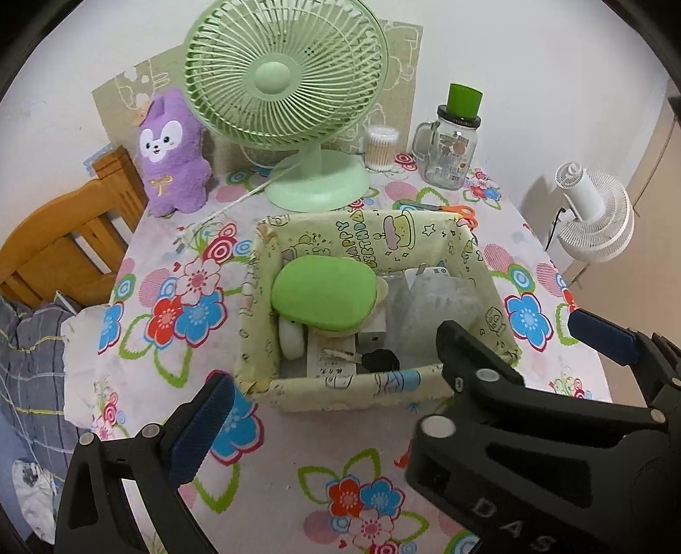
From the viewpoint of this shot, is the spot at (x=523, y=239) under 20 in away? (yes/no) yes
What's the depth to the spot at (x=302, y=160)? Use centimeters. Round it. Its depth is about 38 cm.
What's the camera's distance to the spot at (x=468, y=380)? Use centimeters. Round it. It's roughly 7 cm from the lens.
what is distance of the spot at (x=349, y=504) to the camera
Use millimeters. 171 mm.
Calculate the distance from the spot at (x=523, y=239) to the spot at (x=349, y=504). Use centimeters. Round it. Estimated: 45 cm.
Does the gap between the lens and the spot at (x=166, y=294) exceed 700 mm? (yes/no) no
